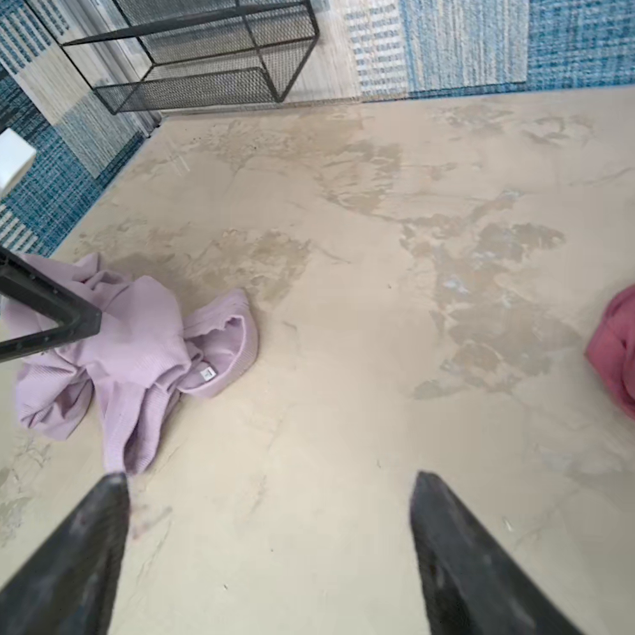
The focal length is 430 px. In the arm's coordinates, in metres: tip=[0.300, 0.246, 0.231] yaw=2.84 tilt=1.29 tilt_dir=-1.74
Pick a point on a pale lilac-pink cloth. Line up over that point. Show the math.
Pale lilac-pink cloth: at (155, 355)
Where the gripper would land: (419, 634)
Error right in the image: about -0.160 m
Error up in the image: about 0.167 m
Image right, in the arm's axes = (cos(yaw), sin(yaw)) = (cos(2.84), sin(2.84)) = (-0.955, 0.297)
Image up, in the arm's axes = (-sin(yaw), cos(yaw)) = (-0.297, -0.955)
Move = error right * image right + error up * image up = -0.160 * (-0.955, 0.297) + 0.167 * (-0.297, -0.955) = (0.103, -0.207) m
Goal = tip + move = (0.300, 0.246) + (0.103, -0.207) = (0.403, 0.039) m
Length of the move = sqrt(0.103^2 + (-0.207)^2) = 0.231 m
Already lined up (within 0.02 m)? 0.231 >= 0.02, so no
